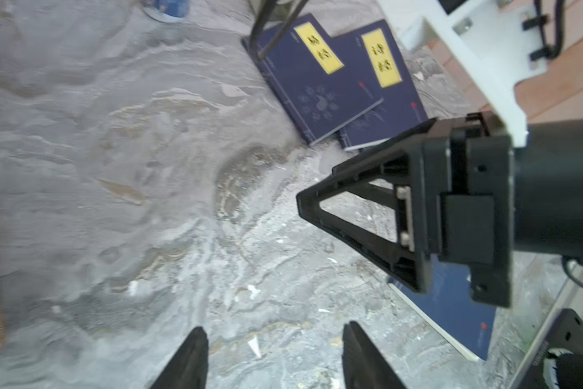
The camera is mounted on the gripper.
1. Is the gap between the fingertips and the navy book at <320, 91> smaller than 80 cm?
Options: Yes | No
Yes
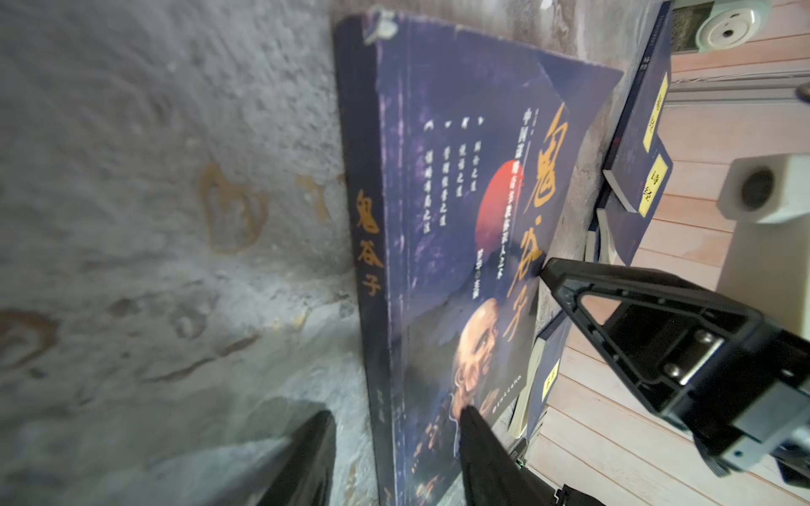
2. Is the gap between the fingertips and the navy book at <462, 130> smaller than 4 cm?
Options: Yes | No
No
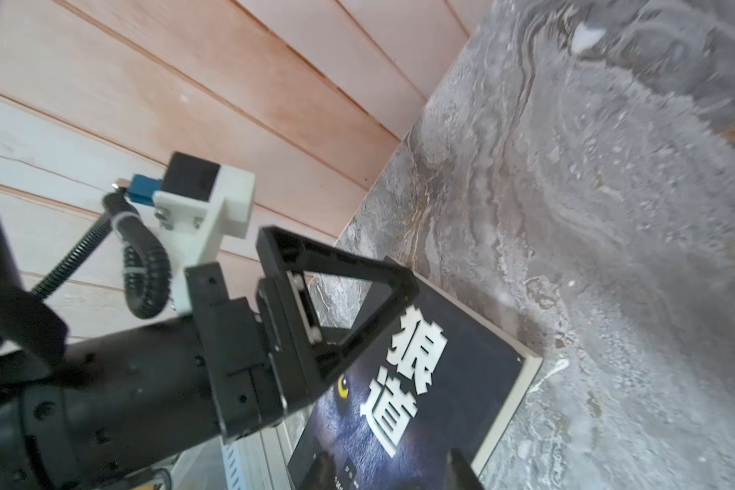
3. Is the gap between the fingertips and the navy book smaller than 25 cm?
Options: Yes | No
Yes
